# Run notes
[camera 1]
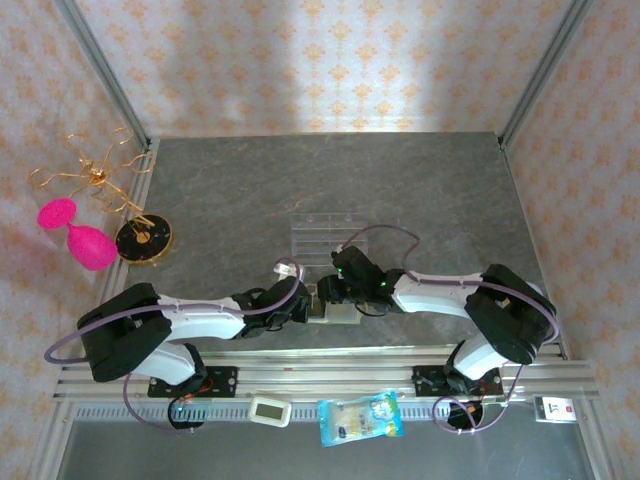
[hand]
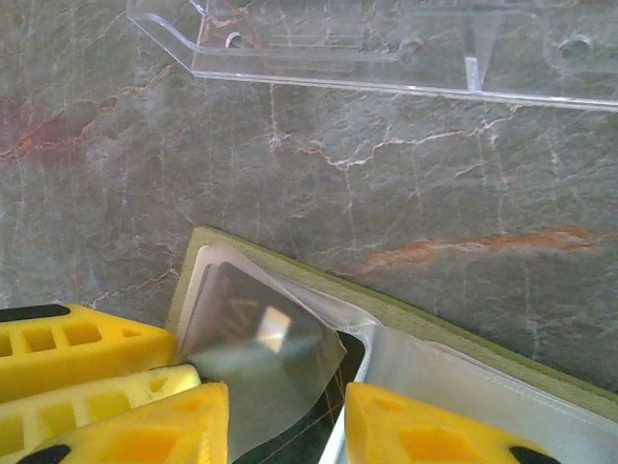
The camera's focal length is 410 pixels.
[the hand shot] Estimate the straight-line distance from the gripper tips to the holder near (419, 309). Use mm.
42 millimeters
